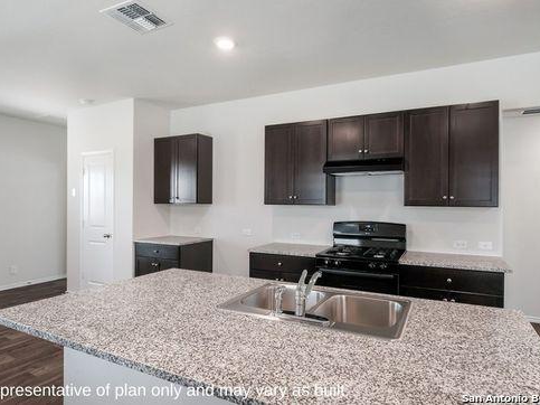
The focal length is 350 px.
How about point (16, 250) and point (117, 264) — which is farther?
point (16, 250)

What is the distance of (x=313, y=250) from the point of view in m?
3.66

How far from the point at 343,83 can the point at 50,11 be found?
269cm

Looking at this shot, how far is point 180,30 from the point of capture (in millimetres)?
2725

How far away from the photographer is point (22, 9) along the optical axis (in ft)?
8.11

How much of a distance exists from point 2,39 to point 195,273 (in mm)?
2478

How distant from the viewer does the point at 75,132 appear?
5166 millimetres

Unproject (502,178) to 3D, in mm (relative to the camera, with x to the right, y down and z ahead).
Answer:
(2446, -253, 3616)

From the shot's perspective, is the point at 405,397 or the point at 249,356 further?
the point at 249,356

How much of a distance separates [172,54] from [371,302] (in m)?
2.67

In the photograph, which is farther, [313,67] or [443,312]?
[313,67]

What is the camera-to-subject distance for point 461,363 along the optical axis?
3.62 feet

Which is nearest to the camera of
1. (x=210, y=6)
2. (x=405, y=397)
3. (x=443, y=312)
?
(x=405, y=397)

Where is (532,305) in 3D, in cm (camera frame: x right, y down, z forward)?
(295, 116, 385)

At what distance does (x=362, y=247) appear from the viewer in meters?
3.62

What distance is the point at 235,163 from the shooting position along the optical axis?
4.56m

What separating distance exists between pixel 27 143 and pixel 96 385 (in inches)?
215

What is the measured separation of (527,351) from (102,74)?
4065mm

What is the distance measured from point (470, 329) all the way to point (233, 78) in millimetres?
3224

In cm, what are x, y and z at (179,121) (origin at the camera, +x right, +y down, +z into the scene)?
(-127, -114, 501)

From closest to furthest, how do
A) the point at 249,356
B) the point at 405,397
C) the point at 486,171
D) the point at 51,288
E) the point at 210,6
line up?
the point at 405,397 → the point at 249,356 → the point at 210,6 → the point at 486,171 → the point at 51,288

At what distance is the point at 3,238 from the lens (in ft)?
18.1

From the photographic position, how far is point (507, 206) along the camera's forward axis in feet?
12.8
